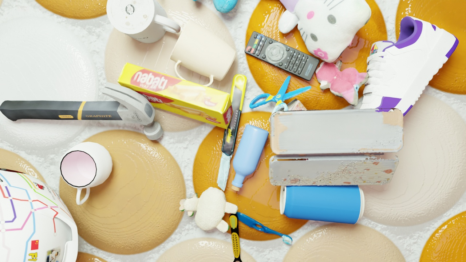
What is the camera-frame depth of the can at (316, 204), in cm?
64.0
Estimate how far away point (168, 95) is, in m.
0.59
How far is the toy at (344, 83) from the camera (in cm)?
63.2
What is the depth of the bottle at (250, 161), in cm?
65.5
